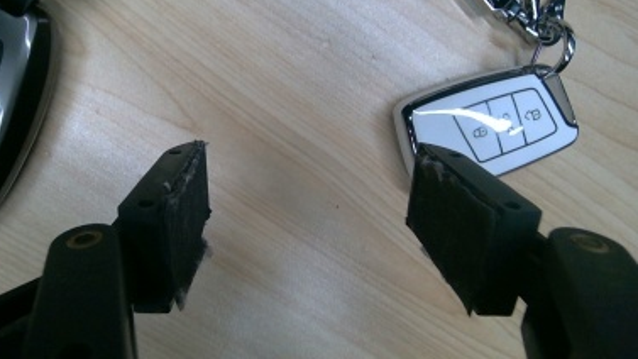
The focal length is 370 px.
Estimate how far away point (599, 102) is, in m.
0.157
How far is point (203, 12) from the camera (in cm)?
13.7
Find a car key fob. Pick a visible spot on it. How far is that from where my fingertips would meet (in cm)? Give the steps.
Where the fingertips would meet: at (307, 177), depth ≈ 11.2 cm
Car key fob: at (496, 117), depth ≈ 13.6 cm
Forward = object depth - fingertip depth = 13.6 - 11.2 = 2.4 cm
Right of the fingertips ≈ 7.2 cm
Down from the fingertips ≈ -2.1 cm
Distance = sqrt(forward^2 + right^2 + down^2) = sqrt(2.4^2 + 7.2^2 + (-2.1)^2) = 7.9 cm
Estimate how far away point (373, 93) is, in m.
0.147
